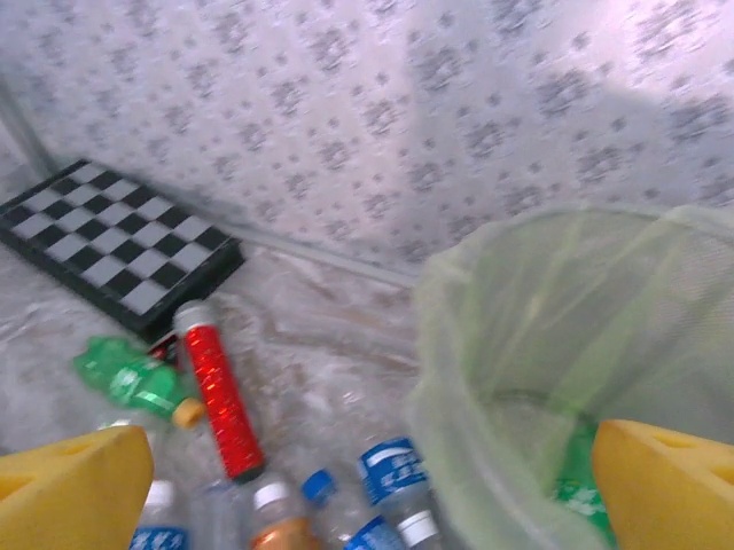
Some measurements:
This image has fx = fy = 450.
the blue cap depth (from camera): 42.9cm
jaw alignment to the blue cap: Left 4.7cm, down 29.5cm
